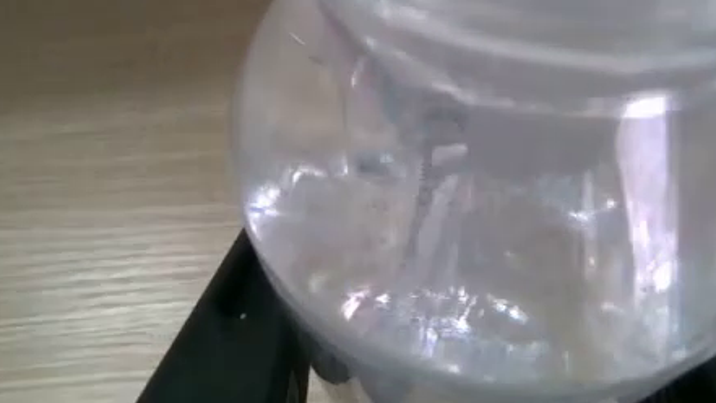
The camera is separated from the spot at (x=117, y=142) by 30 centimetres.
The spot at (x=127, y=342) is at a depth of 26 centimetres.
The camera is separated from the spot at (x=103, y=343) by 26 centimetres.
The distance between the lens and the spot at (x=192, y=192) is 29 centimetres.
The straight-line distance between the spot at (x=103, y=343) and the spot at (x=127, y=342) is 1 centimetre.
